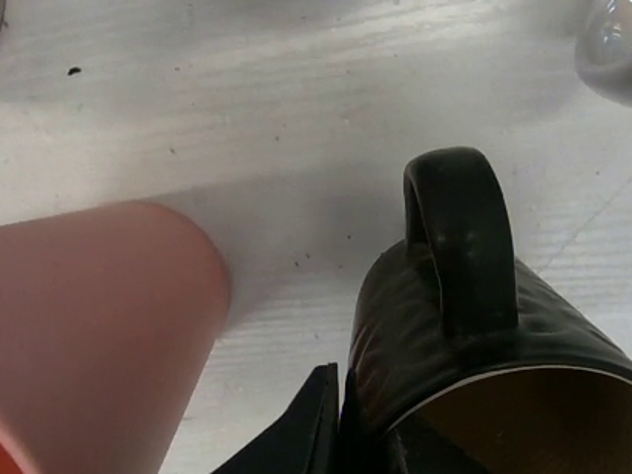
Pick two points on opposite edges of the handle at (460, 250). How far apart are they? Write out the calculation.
Real span ≈ 3.6 cm
Edges: (444, 151), (475, 337)
Span in the image = √((475 − 444)² + (337 − 151)²) = 189 px
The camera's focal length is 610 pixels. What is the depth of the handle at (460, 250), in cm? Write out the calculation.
Distance = focal length × real span ÷ span in the image = 610 × 3.6 ÷ 189 = 11.6 cm
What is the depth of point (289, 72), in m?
0.183
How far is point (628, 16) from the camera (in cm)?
17.1
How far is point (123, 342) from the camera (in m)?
0.119
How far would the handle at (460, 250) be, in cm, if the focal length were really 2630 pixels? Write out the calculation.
Distance = focal length × real span ÷ span in the image = 2630 × 3.6 ÷ 189 = 50.1 cm
